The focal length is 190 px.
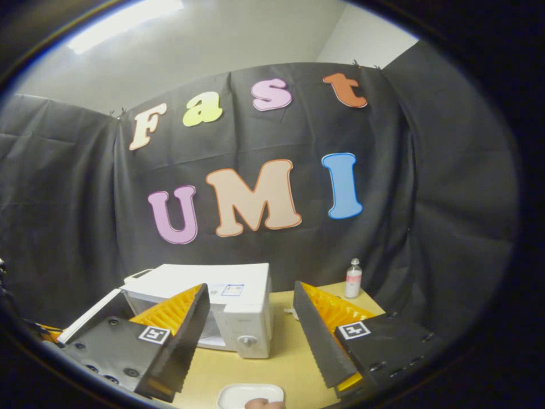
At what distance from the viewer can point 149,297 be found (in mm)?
325

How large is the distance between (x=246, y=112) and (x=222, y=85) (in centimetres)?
25.0

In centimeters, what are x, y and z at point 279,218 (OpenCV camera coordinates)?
(3.1, 6.6, 76.2)

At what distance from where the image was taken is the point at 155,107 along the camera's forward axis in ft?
2.35

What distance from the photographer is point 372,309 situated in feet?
1.61

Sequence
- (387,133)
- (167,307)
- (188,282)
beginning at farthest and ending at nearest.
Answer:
1. (387,133)
2. (188,282)
3. (167,307)

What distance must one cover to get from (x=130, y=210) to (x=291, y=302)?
91.8 cm

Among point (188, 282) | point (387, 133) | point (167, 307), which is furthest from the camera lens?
point (387, 133)

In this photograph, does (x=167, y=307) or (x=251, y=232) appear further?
(x=251, y=232)

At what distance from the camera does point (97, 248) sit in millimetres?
653

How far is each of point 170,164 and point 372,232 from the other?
1.00m

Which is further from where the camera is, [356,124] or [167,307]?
[356,124]

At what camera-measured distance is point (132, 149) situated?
718 mm

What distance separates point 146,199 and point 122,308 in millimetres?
604

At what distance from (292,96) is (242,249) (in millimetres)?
859

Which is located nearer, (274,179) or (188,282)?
(188,282)

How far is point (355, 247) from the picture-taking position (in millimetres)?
761

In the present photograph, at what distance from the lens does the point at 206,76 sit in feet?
2.40

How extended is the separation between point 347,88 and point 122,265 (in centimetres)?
169.6

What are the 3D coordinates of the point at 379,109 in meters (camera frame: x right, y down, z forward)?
(0.588, -0.563, 0.713)

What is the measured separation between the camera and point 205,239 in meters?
0.76

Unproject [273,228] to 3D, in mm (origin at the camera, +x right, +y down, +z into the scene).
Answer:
(5, 113, 763)

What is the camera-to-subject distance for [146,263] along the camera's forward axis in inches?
28.91
